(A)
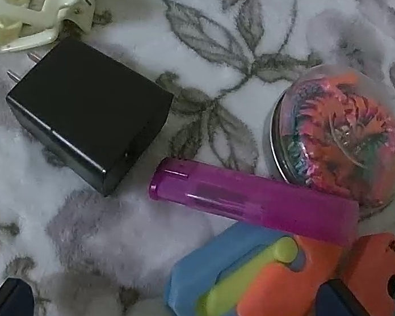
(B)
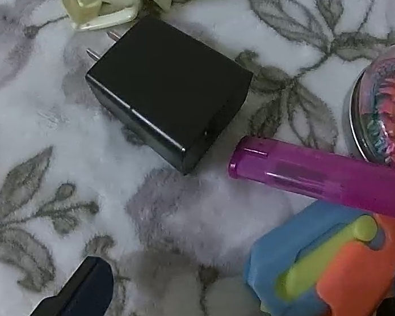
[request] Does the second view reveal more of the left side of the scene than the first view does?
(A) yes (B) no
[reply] (A)
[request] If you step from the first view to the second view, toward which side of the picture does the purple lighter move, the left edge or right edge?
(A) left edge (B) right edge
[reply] (B)
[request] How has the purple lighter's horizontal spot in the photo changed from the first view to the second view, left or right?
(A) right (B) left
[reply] (A)
